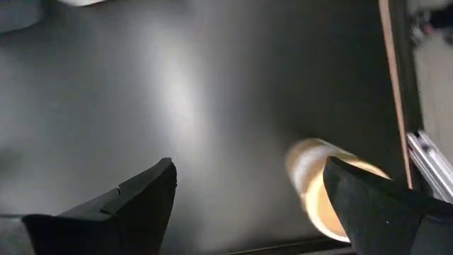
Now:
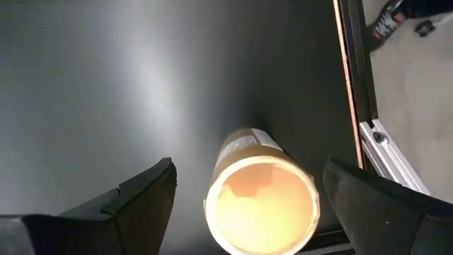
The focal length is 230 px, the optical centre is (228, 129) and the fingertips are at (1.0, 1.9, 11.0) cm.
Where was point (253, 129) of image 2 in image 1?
[318, 139]
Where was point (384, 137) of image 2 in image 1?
[432, 148]
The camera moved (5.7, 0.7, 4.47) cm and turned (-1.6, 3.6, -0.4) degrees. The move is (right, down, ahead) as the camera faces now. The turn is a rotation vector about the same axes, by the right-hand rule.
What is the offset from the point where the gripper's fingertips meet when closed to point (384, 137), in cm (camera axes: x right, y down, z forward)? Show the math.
Match in image 1: (432, 148)
Lens distortion: small, but there's too little parallax to triangulate reliably
Estimated depth ≈ 21.5 cm
Right of the camera ≈ 14.8 cm
Down from the camera ≈ 0.8 cm
From the fingertips = (right, down, depth) − fingertips = (14.8, 0.8, 21.5) − (1.0, 1.9, 11.0) = (13.8, -1.1, 10.5) cm
Between the fingers? no
